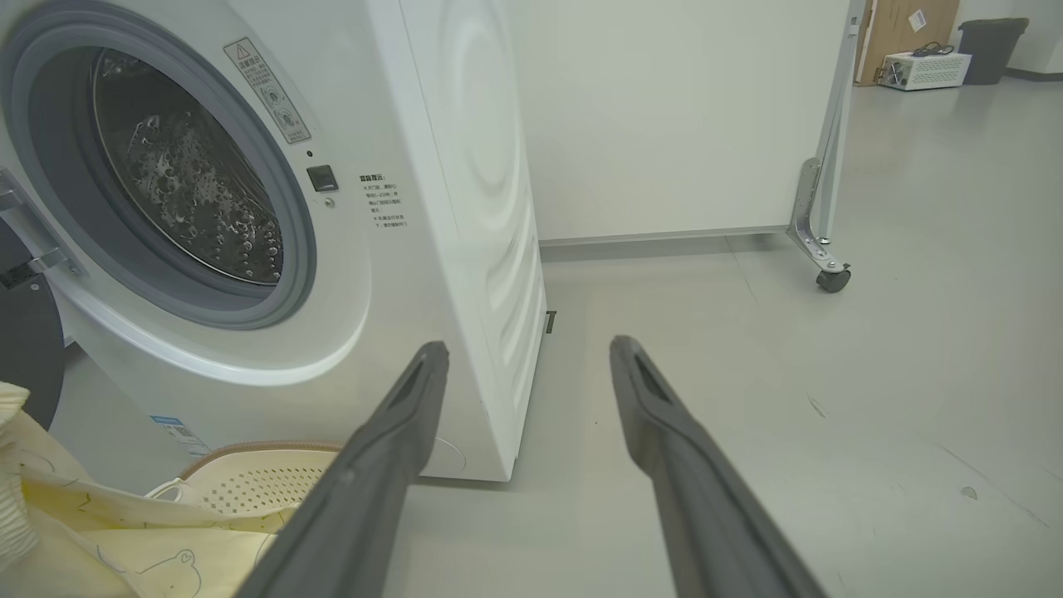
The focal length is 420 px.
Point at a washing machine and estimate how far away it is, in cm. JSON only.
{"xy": [286, 308], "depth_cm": 45.9}
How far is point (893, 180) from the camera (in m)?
1.216
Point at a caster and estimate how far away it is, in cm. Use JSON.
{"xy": [832, 281], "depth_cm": 83.2}
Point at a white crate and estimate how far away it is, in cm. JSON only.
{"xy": [935, 71], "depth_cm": 194.8}
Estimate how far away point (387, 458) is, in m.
0.076
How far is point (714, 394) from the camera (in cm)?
67.9
